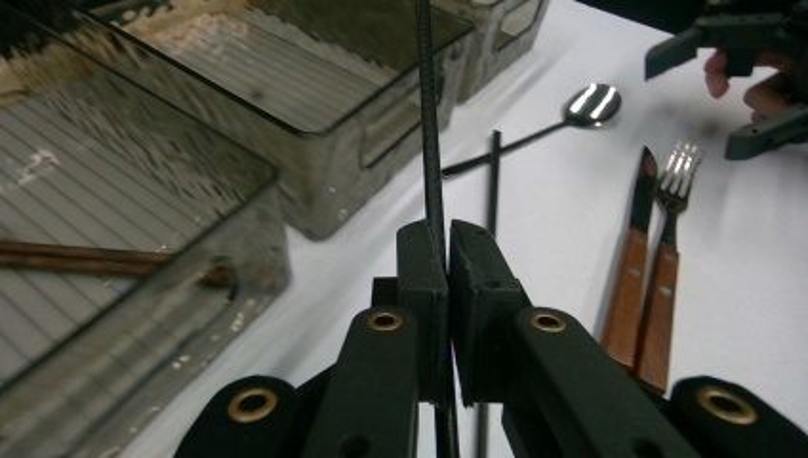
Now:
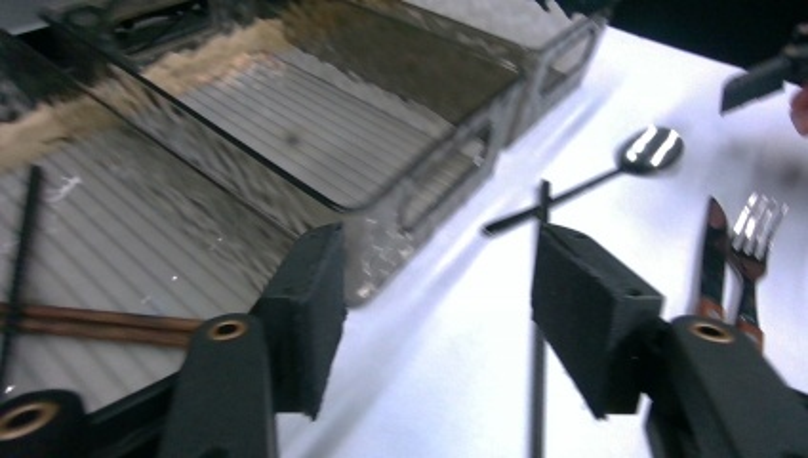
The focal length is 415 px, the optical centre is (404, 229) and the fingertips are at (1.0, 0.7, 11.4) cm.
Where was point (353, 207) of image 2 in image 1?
[314, 131]
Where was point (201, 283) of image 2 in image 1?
[172, 221]
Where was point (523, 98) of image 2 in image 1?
[474, 53]
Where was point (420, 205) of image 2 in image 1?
[379, 148]
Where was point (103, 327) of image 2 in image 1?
[78, 260]
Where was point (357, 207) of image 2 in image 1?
[318, 131]
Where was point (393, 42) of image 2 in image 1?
[352, 1]
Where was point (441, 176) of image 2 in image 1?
[397, 125]
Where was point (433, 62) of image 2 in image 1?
[390, 18]
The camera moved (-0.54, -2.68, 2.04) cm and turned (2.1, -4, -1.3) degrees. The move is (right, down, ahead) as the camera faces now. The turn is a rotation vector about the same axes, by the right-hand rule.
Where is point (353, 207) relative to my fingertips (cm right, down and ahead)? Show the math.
In image 1: (314, 131)
Lens distortion: small
With the camera's turn undone = (314, 131) rotated by (-2.1, 4, 1.3) degrees = (347, 146)
Disparity in y = 146 − 207 = -61 px
Pixels from centre = 146 − 229 = -83 px
Depth = (focal length × move down − pixels from centre × move ahead) ÷ disparity = (415 × (-2.68) − (-83) × 2.04) ÷ (-61) = (-1112.2 − (-169.32)) ÷ (-61) = -942.88 ÷ (-61) = 15.5 cm
Right of the camera = (x − centre x) × depth ÷ focal length = (353 − 404) × 15.5 ÷ 415 = -1.9 cm
Down from the camera = (y − centre y) × depth ÷ focal length = (207 − 229) × 15.5 ÷ 415 = -0.8 cm
From the fingertips = (right, down, depth) − fingertips = (-1.9, -0.8, 15.5) − (1.0, 0.7, 11.4) = (-2.9, -1.5, 4.1) cm
Would closing now pinch that exact spot? no
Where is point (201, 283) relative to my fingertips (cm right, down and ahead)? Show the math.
In image 1: (172, 221)
Lens distortion: small
With the camera's turn undone = (172, 221) rotated by (-2.1, 4, 1.3) degrees = (209, 231)
Disparity in y = 231 − 283 = -52 px
Pixels from centre = 231 − 229 = 2 px
Depth = (focal length × move down − pixels from centre × move ahead) ÷ disparity = (415 × (-2.68) − 2 × 2.04) ÷ (-52) = (-1112.2 − 4.08) ÷ (-52) = -1116.28 ÷ (-52) = 21.5 cm
Right of the camera = (x − centre x) × depth ÷ focal length = (201 − 404) × 21.5 ÷ 415 = -10.5 cm
Down from the camera = (y − centre y) × depth ÷ focal length = (283 − 229) × 21.5 ÷ 415 = 2.8 cm
From the fingertips = (right, down, depth) − fingertips = (-10.5, 2.8, 21.5) − (1.0, 0.7, 11.4) = (-11.5, 2.1, 10.1) cm
Would closing now pinch that exact spot? no
